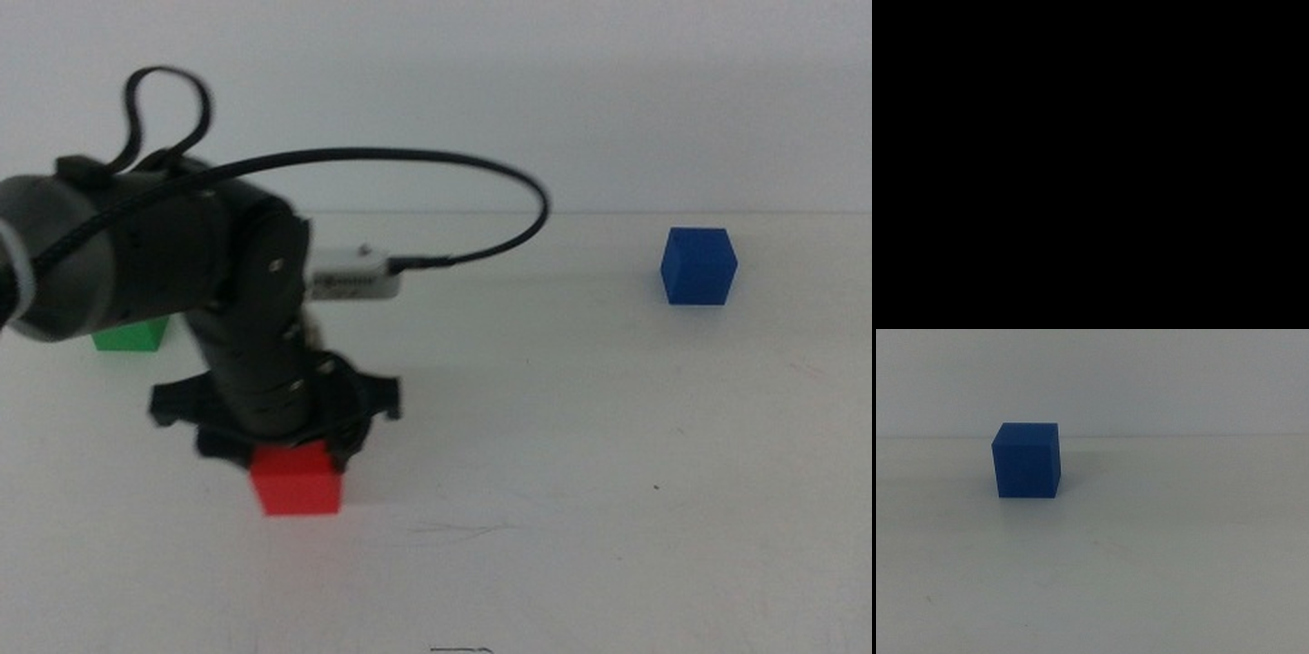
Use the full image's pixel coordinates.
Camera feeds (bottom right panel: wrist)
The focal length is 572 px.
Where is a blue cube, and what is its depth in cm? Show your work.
Position in the image: (1027, 459)
Edge pixels: (1025, 423), (1025, 497)
Size in the image = 497 - 423 = 74 px
Real size ≈ 6.8 cm
Depth = focal length · real size / size in the image = 572 · 6.8 / 74 = 52.6 cm
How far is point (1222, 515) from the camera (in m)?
0.49
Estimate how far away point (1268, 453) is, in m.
0.60
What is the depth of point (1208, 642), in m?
0.35
